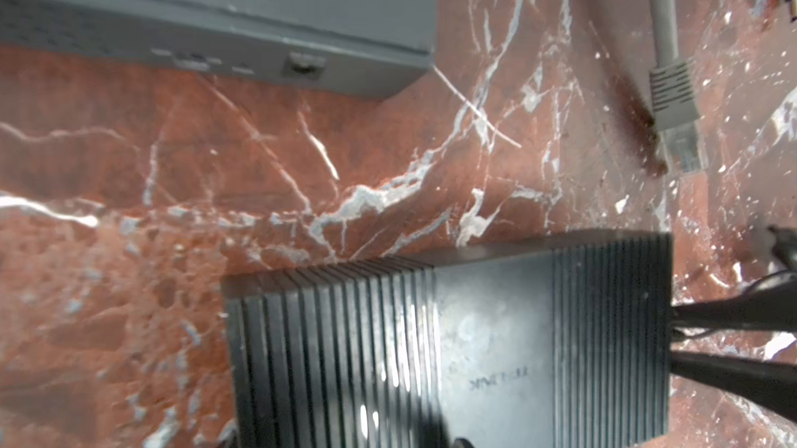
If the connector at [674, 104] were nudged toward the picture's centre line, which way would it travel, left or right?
left
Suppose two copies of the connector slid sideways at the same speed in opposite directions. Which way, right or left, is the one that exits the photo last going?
left
